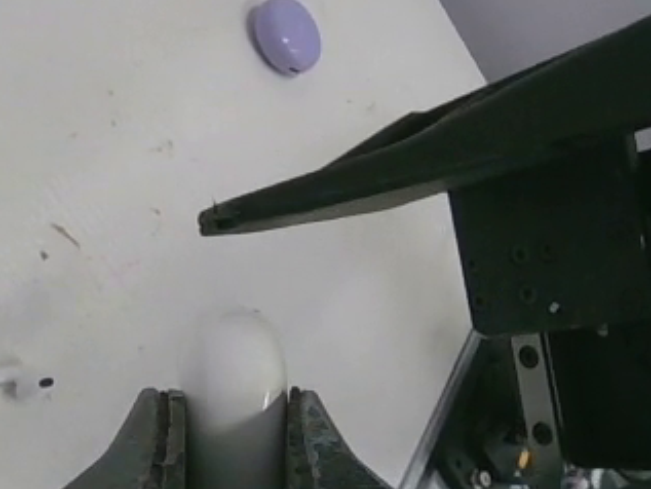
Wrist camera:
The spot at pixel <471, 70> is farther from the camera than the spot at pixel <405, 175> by 58.2 cm.
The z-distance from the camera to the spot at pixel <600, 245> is 18.7 cm.
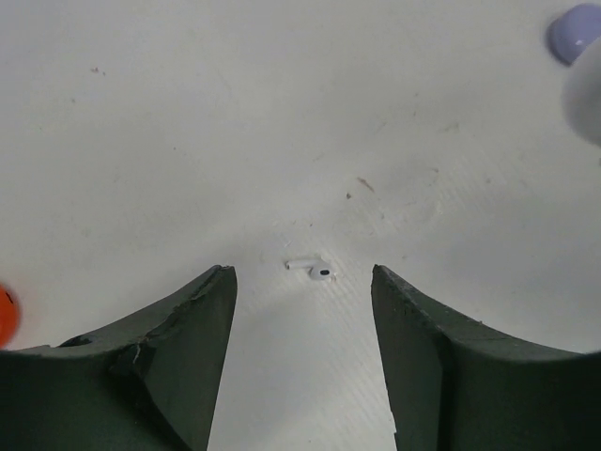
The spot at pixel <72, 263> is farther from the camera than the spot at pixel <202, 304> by 14.3 cm.
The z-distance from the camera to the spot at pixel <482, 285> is 27.3 cm.
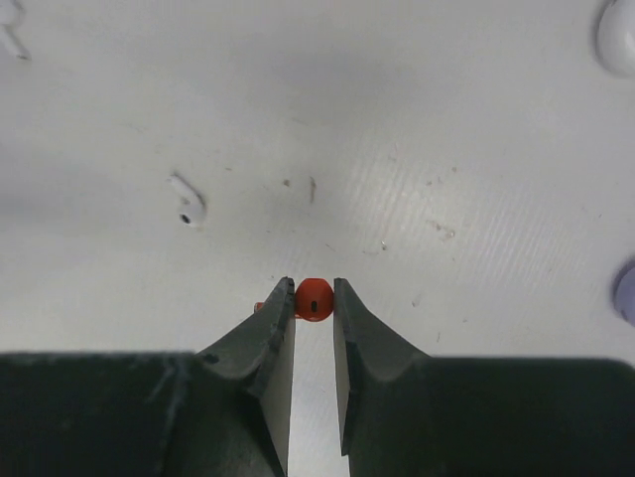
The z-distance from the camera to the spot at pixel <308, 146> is 22.8 cm.
